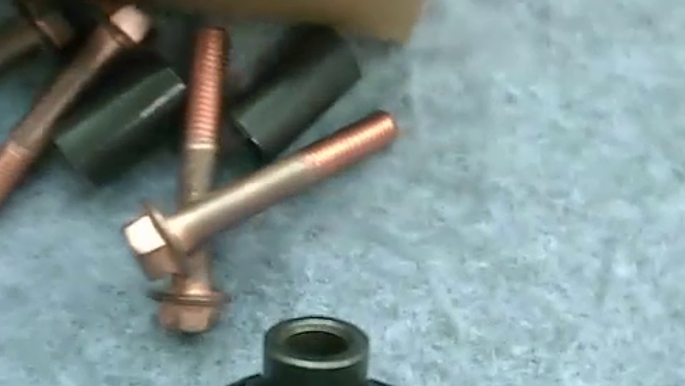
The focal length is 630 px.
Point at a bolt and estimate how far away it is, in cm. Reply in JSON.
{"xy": [161, 241], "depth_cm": 14.0}
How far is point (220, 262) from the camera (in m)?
0.170
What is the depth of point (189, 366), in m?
0.168
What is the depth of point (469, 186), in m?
0.172
